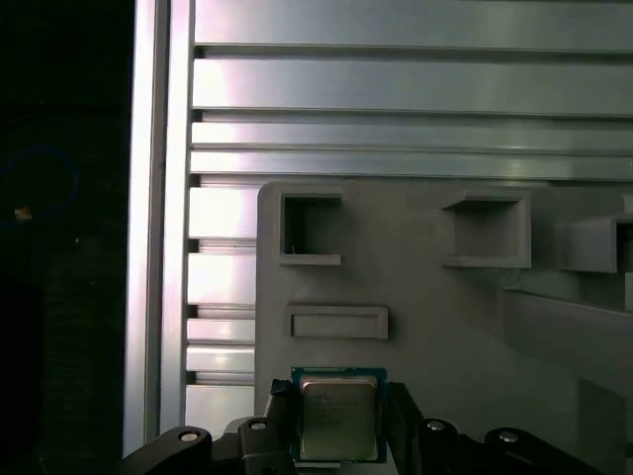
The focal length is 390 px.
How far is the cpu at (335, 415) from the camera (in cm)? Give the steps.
Real size ~ 3.2 cm
Endpoints: (299, 415), (383, 415)
Size in pixels = 383 - 299 = 84 px
Depth = focal length * real size / size in pixels = 390 * 3.2 / 84 = 14.9 cm
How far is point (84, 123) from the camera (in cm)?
110.5
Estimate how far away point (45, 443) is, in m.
1.076
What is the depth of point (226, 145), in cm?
24.0
